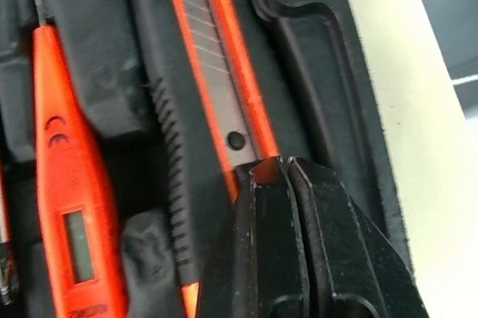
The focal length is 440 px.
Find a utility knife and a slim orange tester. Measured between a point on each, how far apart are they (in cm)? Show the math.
Utility knife: pixel (196, 49), depth ≈ 10.9 cm
Slim orange tester: pixel (73, 217), depth ≈ 10.6 cm
Offset in the image plane ≈ 5.0 cm
Depth offset = 10.9 - 10.6 = 0.3 cm
Distance = √(offset in the image plane² + depth offset²) = √(5.0² + 0.3²) = 5.0 cm
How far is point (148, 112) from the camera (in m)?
0.114
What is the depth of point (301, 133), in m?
0.111
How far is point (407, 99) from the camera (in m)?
0.132
